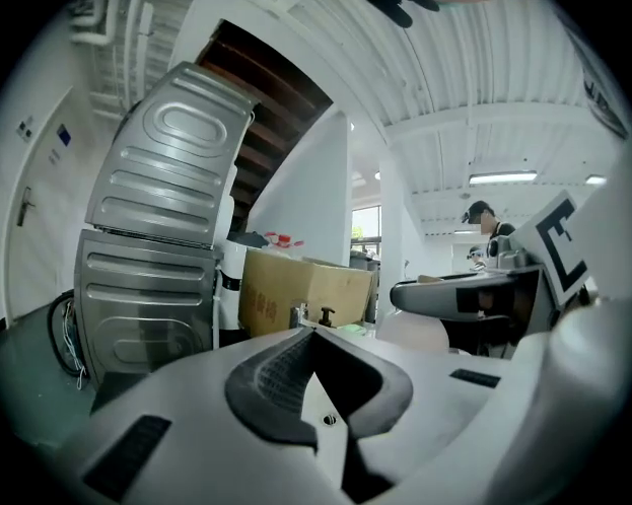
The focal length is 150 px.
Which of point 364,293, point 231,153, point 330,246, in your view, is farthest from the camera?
point 330,246

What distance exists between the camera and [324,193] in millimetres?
1257

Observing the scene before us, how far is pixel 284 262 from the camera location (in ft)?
1.932

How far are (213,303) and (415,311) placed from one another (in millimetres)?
631

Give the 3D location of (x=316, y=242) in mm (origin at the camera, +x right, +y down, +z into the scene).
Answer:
(0, -78, 1239)

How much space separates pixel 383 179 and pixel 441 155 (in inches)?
44.83

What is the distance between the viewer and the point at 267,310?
61.0 centimetres

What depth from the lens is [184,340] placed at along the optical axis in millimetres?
399

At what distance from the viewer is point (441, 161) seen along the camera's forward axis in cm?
179.3

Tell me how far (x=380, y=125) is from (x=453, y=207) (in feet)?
10.453

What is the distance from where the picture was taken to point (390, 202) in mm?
1678

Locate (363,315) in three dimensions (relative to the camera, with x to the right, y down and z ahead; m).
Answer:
(0.283, 0.376, 0.849)

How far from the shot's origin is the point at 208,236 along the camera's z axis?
1.603 ft

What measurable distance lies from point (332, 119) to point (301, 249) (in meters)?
1.444

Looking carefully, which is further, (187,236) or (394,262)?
(394,262)

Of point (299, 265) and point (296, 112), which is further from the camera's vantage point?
point (296, 112)

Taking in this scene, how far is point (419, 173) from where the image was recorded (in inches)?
87.47

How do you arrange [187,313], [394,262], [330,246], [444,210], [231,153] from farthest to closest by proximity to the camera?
[444,210] → [394,262] → [330,246] → [231,153] → [187,313]

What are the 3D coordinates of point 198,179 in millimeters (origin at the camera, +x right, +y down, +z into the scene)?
(-426, -265, 446)

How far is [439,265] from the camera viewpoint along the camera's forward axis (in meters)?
4.535

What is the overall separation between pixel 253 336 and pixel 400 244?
1.588 metres

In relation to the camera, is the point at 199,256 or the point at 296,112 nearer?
the point at 199,256

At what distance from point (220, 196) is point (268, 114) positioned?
1.263m
